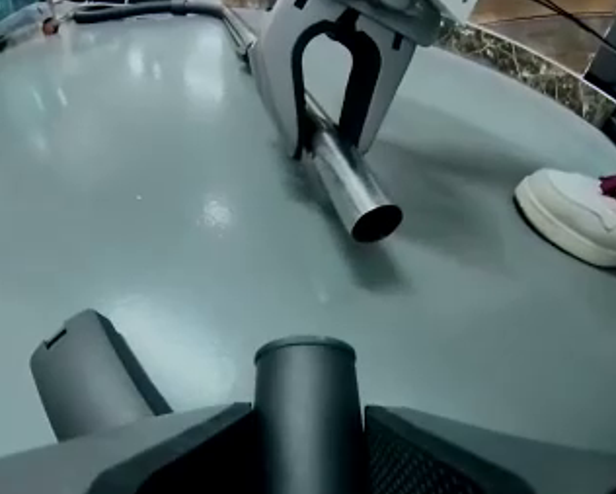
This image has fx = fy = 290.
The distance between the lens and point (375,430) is 0.082 metres.
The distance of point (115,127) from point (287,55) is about 0.224 metres.
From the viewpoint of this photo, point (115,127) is 0.279 metres away.
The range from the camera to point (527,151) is 0.389 metres.
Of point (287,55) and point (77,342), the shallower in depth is point (77,342).
